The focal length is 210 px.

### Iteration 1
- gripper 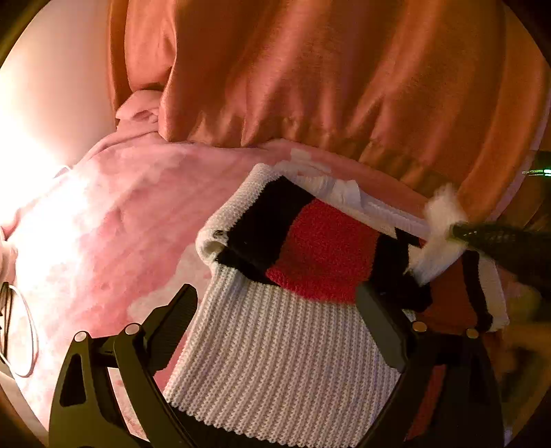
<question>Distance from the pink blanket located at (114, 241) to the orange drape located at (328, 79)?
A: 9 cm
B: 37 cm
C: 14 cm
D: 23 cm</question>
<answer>B</answer>
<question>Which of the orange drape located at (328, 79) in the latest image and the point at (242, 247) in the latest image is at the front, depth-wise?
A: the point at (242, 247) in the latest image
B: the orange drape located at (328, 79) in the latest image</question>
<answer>A</answer>

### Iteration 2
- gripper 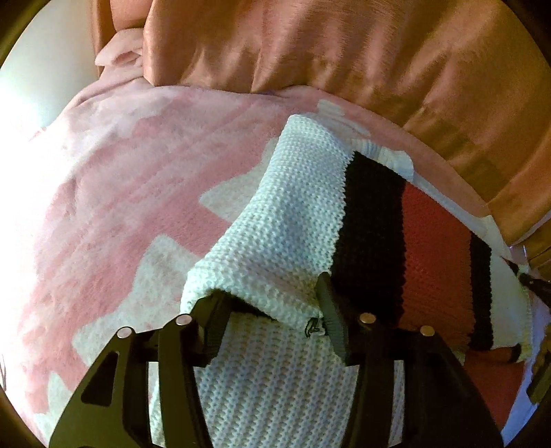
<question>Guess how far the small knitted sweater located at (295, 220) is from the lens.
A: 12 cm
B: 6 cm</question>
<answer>A</answer>
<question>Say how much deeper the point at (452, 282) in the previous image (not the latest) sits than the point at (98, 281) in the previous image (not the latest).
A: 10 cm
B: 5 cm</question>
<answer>B</answer>
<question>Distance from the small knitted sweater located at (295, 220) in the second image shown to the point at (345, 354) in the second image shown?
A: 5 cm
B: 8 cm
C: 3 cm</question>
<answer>B</answer>
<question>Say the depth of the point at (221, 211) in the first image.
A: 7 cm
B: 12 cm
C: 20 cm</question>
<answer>C</answer>
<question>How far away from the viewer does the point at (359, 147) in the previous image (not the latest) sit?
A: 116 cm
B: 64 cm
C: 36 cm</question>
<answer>C</answer>
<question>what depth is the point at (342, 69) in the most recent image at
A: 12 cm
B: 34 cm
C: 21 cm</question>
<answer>C</answer>
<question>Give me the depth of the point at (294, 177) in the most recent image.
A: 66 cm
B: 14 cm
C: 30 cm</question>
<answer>B</answer>
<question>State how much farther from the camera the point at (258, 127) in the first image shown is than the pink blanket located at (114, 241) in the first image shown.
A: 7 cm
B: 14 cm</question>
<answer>B</answer>
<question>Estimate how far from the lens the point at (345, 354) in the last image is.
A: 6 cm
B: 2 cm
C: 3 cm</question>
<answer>A</answer>
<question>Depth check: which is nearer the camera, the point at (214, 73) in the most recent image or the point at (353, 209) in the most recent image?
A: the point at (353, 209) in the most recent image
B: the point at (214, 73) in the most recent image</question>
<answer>A</answer>
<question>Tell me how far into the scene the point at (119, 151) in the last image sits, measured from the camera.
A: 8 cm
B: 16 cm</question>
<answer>B</answer>
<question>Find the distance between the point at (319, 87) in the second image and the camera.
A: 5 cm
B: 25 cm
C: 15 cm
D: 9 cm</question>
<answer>B</answer>
